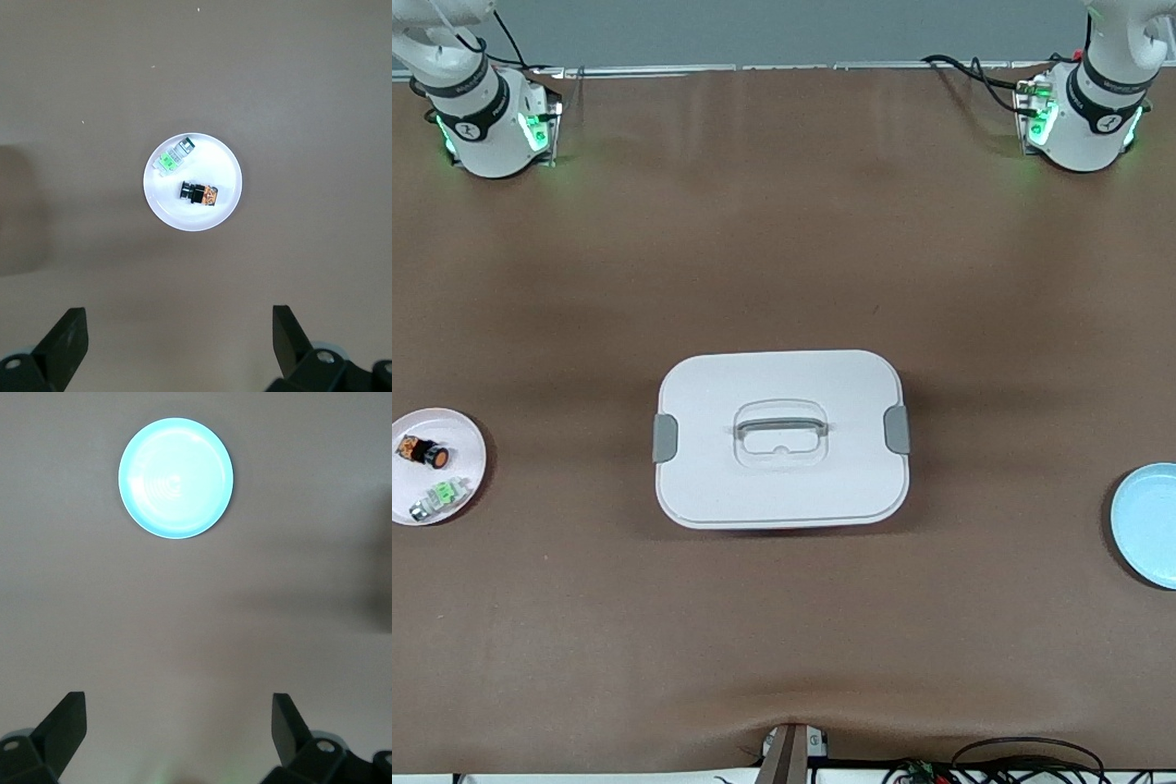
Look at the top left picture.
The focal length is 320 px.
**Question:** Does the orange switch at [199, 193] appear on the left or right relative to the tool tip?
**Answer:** right

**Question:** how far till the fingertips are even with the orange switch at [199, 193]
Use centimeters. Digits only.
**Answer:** 42.5

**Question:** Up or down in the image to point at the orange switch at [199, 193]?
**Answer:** up

